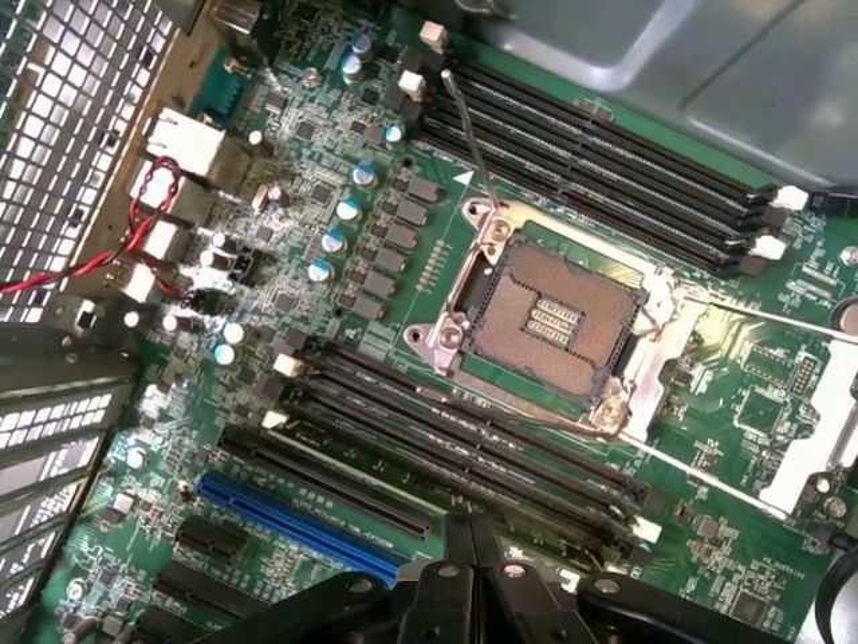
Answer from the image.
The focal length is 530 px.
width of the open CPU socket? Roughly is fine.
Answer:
9 cm
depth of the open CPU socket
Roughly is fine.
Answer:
21 cm
